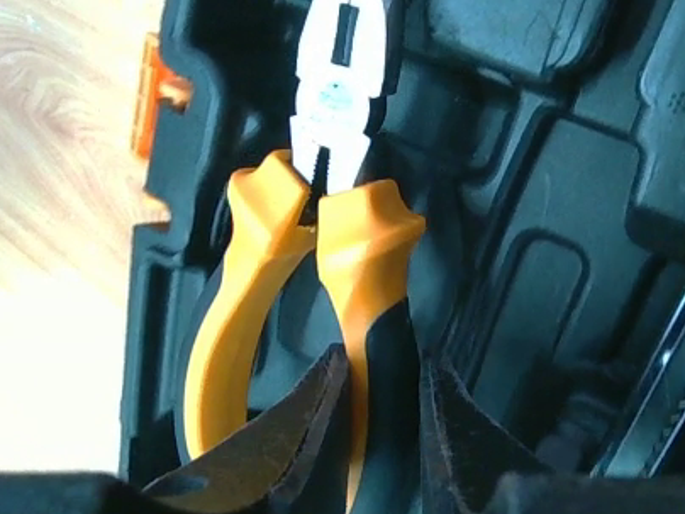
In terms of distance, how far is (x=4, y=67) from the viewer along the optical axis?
240 millimetres

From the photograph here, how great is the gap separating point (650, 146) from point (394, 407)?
69mm

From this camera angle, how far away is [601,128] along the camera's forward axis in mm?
126

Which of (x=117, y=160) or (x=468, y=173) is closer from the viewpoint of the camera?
(x=468, y=173)

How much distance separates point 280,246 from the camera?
0.13 m

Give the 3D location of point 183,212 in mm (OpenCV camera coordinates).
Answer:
(-37, -10, 160)

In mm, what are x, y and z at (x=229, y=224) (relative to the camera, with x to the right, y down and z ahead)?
(-27, -8, 166)

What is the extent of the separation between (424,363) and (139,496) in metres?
0.10

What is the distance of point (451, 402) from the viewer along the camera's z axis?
0.346 feet

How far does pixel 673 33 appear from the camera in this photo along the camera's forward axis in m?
0.10

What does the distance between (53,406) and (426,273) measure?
18.7 centimetres

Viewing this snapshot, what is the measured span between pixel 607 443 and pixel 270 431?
7.1cm

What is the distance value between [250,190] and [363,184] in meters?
0.02

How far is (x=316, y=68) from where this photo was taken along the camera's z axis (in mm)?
124

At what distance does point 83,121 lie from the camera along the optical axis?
22.5 centimetres

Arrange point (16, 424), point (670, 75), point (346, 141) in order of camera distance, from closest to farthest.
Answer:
point (670, 75), point (346, 141), point (16, 424)

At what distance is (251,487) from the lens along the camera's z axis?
7.4 centimetres

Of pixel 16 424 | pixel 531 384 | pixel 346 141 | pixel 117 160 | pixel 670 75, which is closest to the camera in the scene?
pixel 670 75

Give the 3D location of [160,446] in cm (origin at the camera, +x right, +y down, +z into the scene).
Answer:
(-5.4, 5.7, 20.2)

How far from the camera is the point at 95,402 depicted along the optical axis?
0.26m

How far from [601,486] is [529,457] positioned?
5.4 centimetres

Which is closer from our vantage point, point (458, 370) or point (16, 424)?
point (458, 370)

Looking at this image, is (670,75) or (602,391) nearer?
(670,75)
